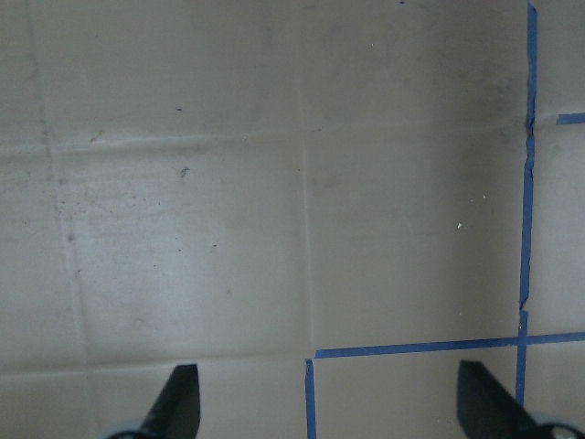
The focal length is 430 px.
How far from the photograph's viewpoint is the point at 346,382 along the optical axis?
47.4 centimetres

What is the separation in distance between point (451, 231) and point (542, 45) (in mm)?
203

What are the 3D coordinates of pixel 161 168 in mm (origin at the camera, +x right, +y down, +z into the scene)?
(-134, -51, 429)

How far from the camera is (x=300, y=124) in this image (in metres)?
0.425

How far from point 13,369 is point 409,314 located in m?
0.436

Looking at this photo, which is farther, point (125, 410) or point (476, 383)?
point (125, 410)

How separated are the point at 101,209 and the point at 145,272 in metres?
0.078

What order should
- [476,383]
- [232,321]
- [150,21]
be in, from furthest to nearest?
[232,321], [150,21], [476,383]

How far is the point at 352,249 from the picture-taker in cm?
44.8

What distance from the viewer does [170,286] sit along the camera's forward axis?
0.450 meters

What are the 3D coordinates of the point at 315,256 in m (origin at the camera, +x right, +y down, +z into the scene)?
(0.023, 0.039, 0.448)

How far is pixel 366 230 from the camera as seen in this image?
445mm

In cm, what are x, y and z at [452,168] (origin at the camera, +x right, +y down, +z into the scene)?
(16.2, -5.2, 43.5)

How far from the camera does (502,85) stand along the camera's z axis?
1.385 ft

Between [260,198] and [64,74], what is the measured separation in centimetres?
22.5

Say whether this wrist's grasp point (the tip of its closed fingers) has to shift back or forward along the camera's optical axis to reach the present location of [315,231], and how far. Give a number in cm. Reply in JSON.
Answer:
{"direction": "forward", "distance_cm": 28.4}

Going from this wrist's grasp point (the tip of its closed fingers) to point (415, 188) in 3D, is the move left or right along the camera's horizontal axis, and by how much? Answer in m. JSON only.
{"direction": "right", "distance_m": 0.113}

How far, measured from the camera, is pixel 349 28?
0.411m

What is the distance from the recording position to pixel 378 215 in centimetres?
44.2

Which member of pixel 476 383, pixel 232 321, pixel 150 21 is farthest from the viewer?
pixel 232 321

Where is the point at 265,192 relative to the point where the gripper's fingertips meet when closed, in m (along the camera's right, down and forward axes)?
(-0.041, -0.085, 0.276)

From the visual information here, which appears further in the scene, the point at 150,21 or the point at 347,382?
the point at 347,382

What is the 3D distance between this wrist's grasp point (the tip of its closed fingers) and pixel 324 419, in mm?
363

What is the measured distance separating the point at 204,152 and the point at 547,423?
492 mm

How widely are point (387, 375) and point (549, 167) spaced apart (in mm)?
280

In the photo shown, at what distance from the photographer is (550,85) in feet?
1.387

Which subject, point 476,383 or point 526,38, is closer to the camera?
point 476,383
